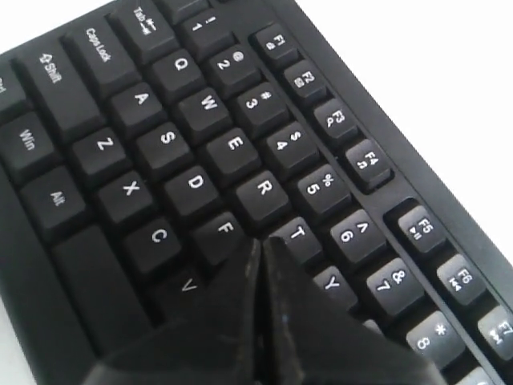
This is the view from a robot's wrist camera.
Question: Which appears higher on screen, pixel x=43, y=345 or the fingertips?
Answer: the fingertips

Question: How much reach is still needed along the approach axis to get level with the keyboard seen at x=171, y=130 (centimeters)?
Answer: 3.5 cm

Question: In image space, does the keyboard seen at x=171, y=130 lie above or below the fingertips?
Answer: above

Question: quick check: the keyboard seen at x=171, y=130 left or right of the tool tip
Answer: left

